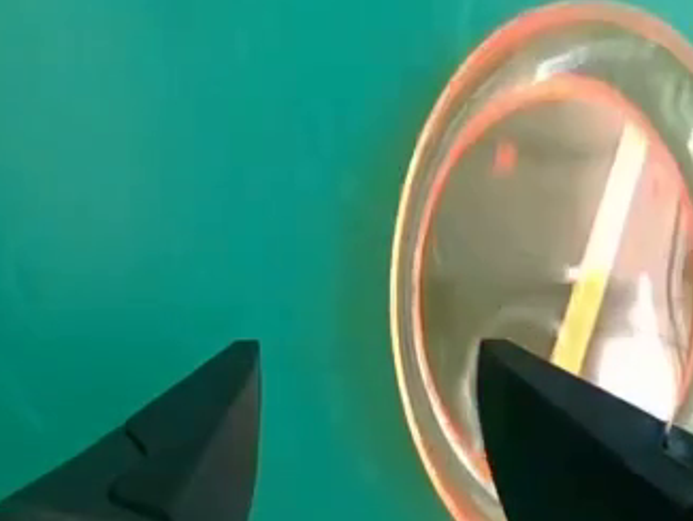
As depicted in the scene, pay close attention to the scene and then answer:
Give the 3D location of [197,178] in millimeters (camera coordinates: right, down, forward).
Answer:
(-33, -18, 150)

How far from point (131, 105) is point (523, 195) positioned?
11.5cm

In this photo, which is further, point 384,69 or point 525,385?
point 384,69

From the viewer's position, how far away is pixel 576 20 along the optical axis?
21.3 centimetres

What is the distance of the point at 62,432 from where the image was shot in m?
0.135

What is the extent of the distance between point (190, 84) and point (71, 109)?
2.6 centimetres

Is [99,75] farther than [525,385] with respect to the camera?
Yes

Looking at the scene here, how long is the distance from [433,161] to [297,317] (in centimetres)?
5.7

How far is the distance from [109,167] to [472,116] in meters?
0.100

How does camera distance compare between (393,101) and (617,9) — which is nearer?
(393,101)

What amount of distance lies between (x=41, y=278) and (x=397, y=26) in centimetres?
10.7

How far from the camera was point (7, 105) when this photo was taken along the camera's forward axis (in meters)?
0.129

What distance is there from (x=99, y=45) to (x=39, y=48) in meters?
0.012

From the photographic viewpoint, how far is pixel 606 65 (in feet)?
0.720

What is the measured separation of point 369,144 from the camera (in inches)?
6.84

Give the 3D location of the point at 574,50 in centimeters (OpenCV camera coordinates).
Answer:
(6.9, -6.4, 21.2)

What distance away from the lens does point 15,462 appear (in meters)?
0.131

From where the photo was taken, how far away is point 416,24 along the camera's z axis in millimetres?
181

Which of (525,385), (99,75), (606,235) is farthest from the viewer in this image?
(606,235)

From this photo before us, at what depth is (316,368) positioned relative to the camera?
16.7 cm

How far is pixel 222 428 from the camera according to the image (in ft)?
0.251

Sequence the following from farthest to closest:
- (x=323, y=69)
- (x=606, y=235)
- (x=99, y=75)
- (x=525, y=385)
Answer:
(x=606, y=235)
(x=323, y=69)
(x=99, y=75)
(x=525, y=385)

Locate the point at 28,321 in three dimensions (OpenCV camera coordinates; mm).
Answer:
(-62, 12, 132)
